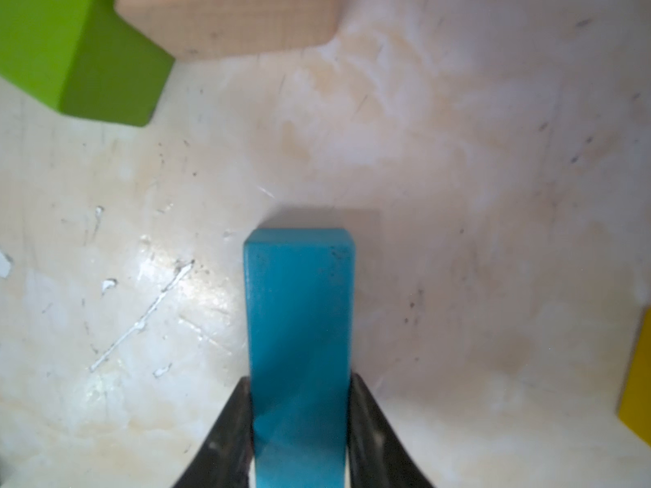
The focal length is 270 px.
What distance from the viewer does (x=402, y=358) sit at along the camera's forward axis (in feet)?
0.33

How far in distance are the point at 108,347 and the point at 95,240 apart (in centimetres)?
3.8

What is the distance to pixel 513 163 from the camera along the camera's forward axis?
84 mm

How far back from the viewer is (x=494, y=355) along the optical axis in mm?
100

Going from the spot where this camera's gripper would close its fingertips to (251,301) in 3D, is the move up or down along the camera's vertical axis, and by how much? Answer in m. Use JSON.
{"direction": "up", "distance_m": 0.034}

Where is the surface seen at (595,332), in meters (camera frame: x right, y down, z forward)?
(0.088, 0.027, 0.099)

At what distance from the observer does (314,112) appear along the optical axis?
3.07 inches

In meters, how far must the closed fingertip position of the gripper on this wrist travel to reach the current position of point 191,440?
0.05

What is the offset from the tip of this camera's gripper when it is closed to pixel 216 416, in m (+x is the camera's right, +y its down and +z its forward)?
(-0.033, 0.013, 0.006)

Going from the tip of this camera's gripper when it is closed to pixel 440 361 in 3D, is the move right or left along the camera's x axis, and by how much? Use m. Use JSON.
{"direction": "right", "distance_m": 0.048}

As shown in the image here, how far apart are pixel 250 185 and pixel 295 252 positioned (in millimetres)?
26

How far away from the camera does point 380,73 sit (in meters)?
0.08

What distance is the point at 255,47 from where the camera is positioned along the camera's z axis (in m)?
0.07

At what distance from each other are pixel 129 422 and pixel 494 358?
137 mm

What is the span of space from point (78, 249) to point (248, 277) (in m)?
0.06

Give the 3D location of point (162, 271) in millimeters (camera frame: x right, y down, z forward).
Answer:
(-55, 9, 87)

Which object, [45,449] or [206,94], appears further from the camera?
[45,449]

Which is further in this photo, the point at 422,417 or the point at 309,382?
the point at 422,417

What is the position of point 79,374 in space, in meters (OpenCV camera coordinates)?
(-0.093, 0.046, 0.096)

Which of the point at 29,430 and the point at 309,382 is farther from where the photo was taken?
the point at 29,430

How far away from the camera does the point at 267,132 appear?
3.09 inches

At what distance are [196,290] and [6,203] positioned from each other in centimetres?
6.7

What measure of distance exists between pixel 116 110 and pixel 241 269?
5.2 centimetres

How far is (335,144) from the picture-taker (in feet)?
0.26

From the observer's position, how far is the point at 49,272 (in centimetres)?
8.6
